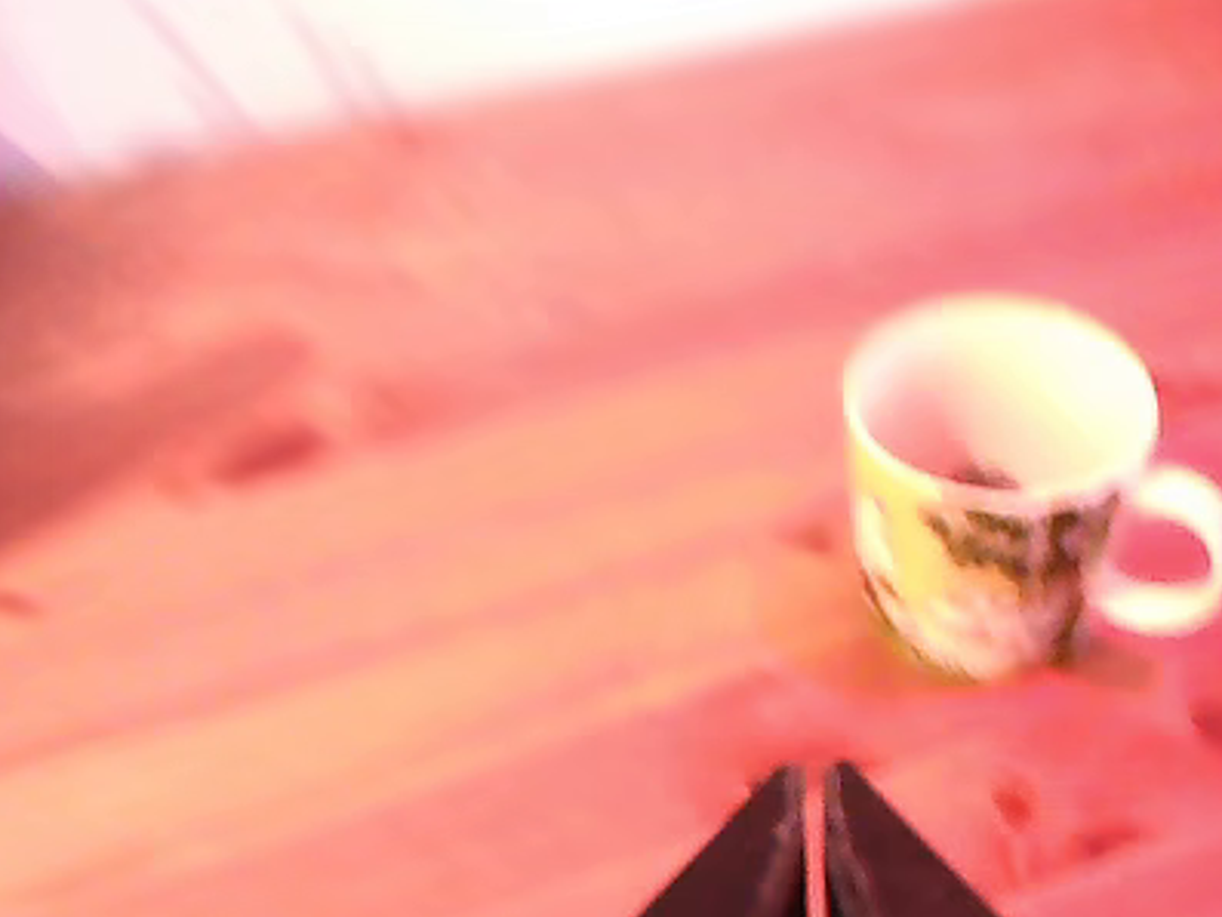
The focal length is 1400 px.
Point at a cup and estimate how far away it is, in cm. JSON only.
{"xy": [1001, 413], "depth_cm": 41.2}
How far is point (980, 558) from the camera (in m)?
0.357
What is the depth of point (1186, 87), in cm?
64.9
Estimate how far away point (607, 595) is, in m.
0.432
